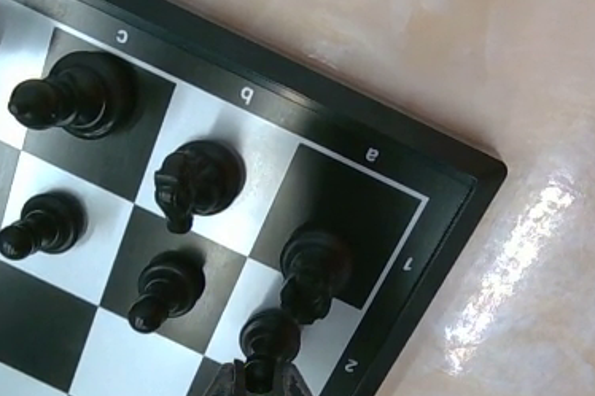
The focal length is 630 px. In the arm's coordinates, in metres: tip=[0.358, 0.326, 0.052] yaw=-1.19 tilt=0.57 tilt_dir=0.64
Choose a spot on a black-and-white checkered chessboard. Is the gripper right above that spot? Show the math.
Black-and-white checkered chessboard: pixel (32, 390)
Going straight down, the gripper lands at: (269, 359)
Offset right in the picture ≈ -0.073 m
Offset up in the picture ≈ -0.020 m
Picture right, in the arm's axes = (cos(yaw), sin(yaw)) = (cos(-1.19), sin(-1.19)) = (0.372, -0.928)
Picture up, in the arm's axes = (-sin(yaw), cos(yaw)) = (0.928, 0.372)
Move = offset right × picture right + offset up × picture up = -0.073 × (0.372, -0.928) + (-0.020) × (0.928, 0.372) = (-0.046, 0.060) m
Target = tip + move = (0.358, 0.326) + (-0.046, 0.060) = (0.312, 0.386) m
Length of the move = √((-0.046)² + 0.060²) = 0.076 m
Lined up (within 0.02 m)? 0.076 ≥ 0.02, so no
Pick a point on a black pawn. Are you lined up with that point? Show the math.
Black pawn: pixel (50, 226)
Going straight down, the gripper lands at: (269, 359)
Offset right in the picture ≈ -0.055 m
Offset up in the picture ≈ 0.032 m
Picture right, in the arm's axes = (cos(yaw), sin(yaw)) = (cos(-1.19), sin(-1.19)) = (0.372, -0.928)
Picture up, in the arm's axes = (-sin(yaw), cos(yaw)) = (0.928, 0.372)
Move = offset right × picture right + offset up × picture up = -0.055 × (0.372, -0.928) + 0.032 × (0.928, 0.372) = (0.009, 0.063) m
Target = tip + move = (0.358, 0.326) + (0.009, 0.063) = (0.367, 0.389) m
Length of the move = √(0.009² + 0.063²) = 0.064 m
Lined up (within 0.02 m)? 0.064 ≥ 0.02, so no
